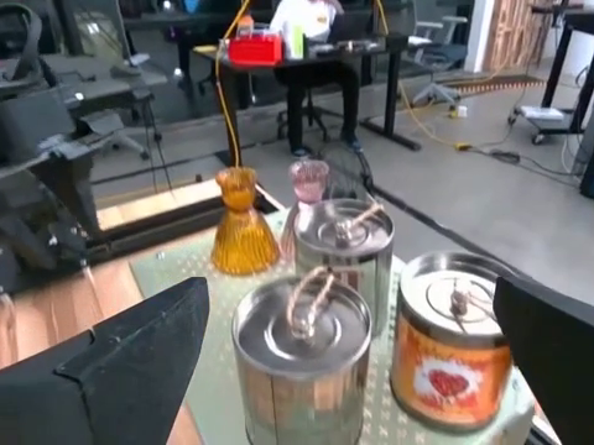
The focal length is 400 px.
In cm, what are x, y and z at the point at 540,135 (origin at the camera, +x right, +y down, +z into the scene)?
(199.9, -71.8, 315.0)

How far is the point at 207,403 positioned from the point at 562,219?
2.543 m

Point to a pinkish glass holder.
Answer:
(311,184)

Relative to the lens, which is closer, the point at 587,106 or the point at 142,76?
the point at 142,76

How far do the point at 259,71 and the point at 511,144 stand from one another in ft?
7.128

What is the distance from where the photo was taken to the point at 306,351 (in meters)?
0.204

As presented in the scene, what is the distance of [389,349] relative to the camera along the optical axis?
30.6 centimetres

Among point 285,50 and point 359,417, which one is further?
point 285,50

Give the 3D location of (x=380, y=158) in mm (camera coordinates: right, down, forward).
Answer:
(653, -494, 3072)

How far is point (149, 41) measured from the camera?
3.586 metres

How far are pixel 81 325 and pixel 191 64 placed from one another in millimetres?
3688

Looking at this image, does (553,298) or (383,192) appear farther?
(383,192)

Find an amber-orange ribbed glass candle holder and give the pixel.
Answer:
(243, 225)

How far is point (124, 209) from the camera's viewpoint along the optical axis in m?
0.798

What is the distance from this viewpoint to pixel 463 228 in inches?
87.29

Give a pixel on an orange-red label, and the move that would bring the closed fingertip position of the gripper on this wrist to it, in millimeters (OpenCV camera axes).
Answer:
(449,356), offset (66, 55, 106)

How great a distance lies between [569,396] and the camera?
0.252ft

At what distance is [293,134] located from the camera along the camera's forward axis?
306.8cm

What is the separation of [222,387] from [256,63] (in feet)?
7.374

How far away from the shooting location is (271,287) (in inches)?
9.46
